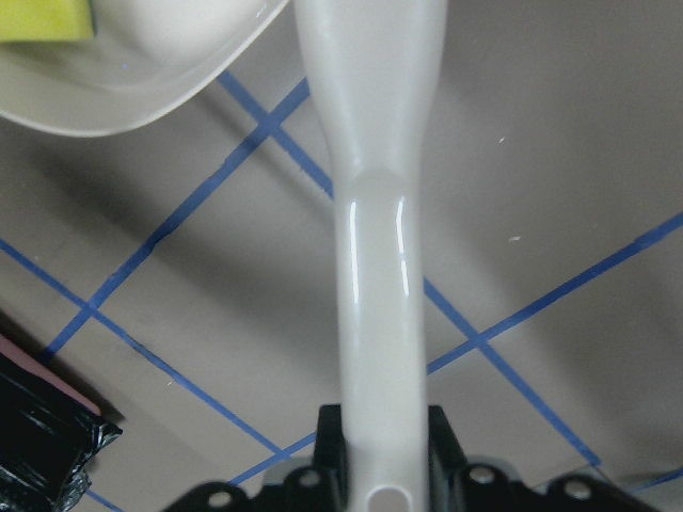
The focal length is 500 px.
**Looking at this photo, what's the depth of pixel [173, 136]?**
The camera is 0.344 m from pixel [173, 136].

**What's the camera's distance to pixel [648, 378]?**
0.412 m.

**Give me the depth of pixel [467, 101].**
Somewhere near 0.314 m.

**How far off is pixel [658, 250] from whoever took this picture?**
Estimated at 0.353 m.

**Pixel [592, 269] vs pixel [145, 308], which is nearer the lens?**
Closer: pixel [592, 269]

